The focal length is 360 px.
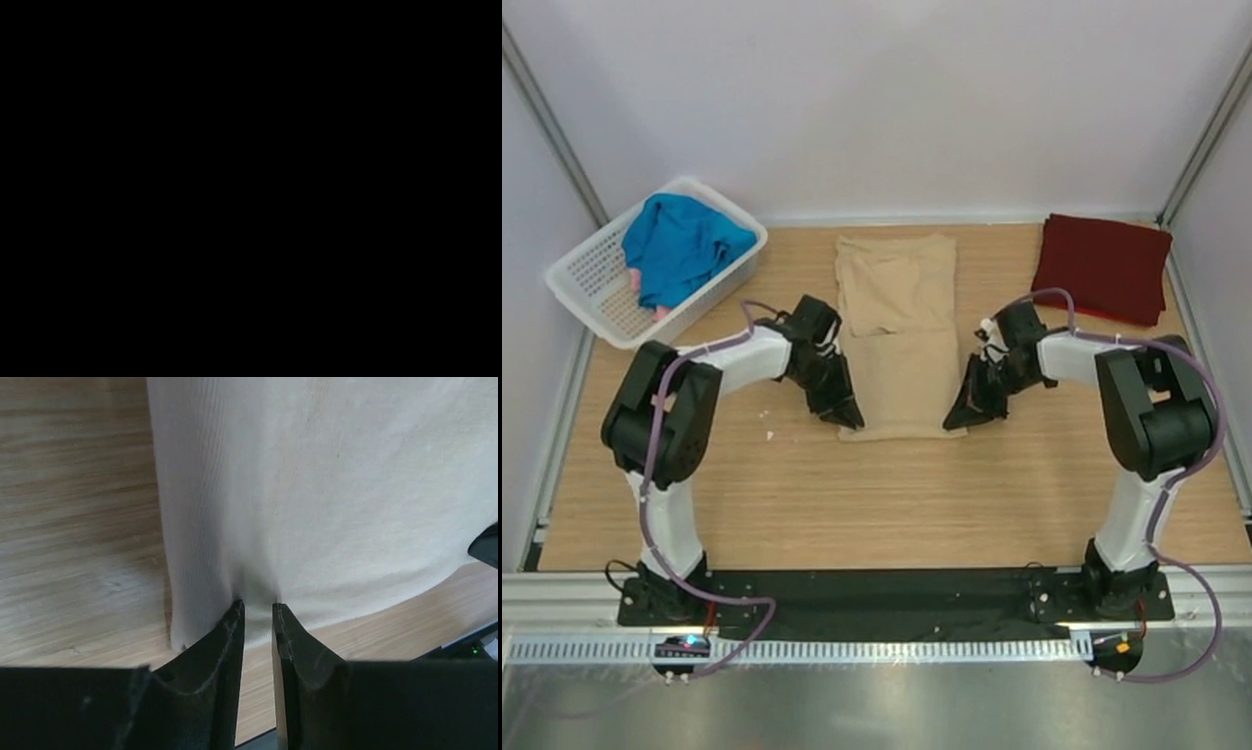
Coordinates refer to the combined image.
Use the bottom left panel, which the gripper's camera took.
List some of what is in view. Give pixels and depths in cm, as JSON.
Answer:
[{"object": "cloth", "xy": [339, 478], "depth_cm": 11.7}, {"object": "hem", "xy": [258, 607], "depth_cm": 15.3}]

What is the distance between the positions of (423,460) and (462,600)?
9.46 inches

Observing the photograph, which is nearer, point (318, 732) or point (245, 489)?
point (318, 732)

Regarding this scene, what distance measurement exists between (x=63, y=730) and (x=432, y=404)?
124 millimetres

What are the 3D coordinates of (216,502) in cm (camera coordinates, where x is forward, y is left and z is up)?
(10.0, 0.9, 1.7)

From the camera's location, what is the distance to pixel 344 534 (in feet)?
0.463

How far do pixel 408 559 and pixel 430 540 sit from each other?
1.4 cm

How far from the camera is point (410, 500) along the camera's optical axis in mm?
143

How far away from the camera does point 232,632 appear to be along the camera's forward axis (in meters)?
0.109

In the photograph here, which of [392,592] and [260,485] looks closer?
[260,485]

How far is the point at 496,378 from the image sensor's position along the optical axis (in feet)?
0.371

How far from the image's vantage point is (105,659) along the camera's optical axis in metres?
0.140

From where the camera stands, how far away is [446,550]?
0.194 meters

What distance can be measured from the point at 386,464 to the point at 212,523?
6.4 cm

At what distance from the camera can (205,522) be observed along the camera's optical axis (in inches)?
4.13

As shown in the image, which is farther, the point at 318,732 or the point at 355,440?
the point at 355,440

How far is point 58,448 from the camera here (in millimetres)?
77

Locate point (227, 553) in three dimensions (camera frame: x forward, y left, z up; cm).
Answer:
(12.0, 0.7, 0.3)
